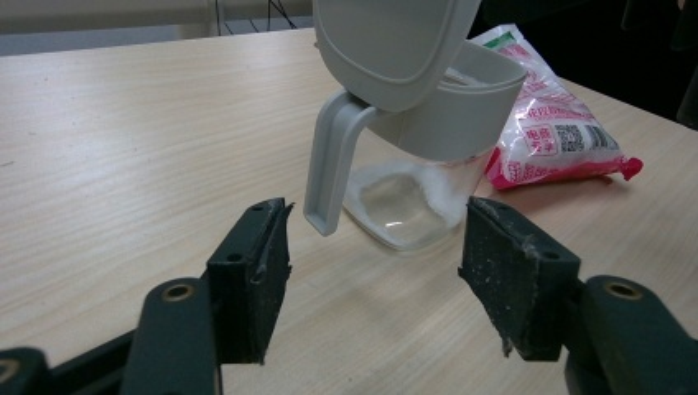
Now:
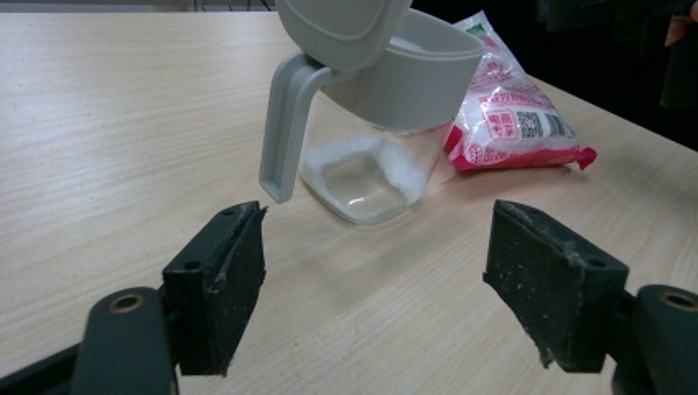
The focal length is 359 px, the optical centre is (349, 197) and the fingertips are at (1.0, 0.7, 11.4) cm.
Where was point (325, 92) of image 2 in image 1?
[368, 128]
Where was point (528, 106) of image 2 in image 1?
[567, 119]
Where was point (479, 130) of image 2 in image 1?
[517, 147]
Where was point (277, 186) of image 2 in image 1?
[322, 220]
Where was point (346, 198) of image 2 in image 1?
[385, 221]
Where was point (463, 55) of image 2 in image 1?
[507, 85]
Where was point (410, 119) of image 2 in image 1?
[453, 150]
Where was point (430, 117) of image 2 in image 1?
[473, 147]
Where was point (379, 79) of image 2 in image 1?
[423, 114]
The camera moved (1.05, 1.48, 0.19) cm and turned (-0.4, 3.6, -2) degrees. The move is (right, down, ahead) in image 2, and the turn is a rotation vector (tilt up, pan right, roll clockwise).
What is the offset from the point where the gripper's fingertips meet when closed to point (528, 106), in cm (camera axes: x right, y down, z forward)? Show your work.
Match in image 1: (567, 119)
Lens distortion: small
With the camera's turn undone = (567, 119) rotated by (0.4, -3.6, 2) degrees = (540, 126)
Disparity in y = 126 - 106 = 20 px
Pixels from centre = 126 - 197 = -71 px
Depth = (focal length * move down - pixels from centre * move ahead) / disparity = (359 * 1.48 - (-71) * 0.19) / 20 = (531.32 - (-13.49)) / 20 = 544.81 / 20 = 27.2 cm
Right of the camera ≈ 13.7 cm
Down from the camera ≈ -7.0 cm
Offset = (right, down, depth) - fingertips = (13.7, -7.0, 27.2) - (1.0, 0.7, 11.4) = (12.7, -7.7, 15.8) cm
If I closed now, would that point be between the fingertips? no
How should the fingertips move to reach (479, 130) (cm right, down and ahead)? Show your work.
Match in image 1: (517, 147)
Lens distortion: small
With the camera's turn undone = (517, 147) rotated by (0.4, -3.6, 2) degrees = (492, 151)
Disparity in y = 151 - 130 = 21 px
Pixels from centre = 151 - 197 = -46 px
Depth = (focal length * move down - pixels from centre * move ahead) / disparity = (359 * 1.48 - (-46) * 0.19) / 21 = (531.32 - (-8.74)) / 21 = 540.06 / 21 = 25.7 cm
Right of the camera = (x - centre x) * depth / focal length = (479 - 349) * 25.7 / 359 = 9.3 cm
Down from the camera = (y - centre y) * depth / focal length = (130 - 197) * 25.7 / 359 = -4.8 cm
Offset = (right, down, depth) - fingertips = (9.3, -4.8, 25.7) - (1.0, 0.7, 11.4) = (8.3, -5.5, 14.3) cm
If I closed now, would that point be between the fingertips? no
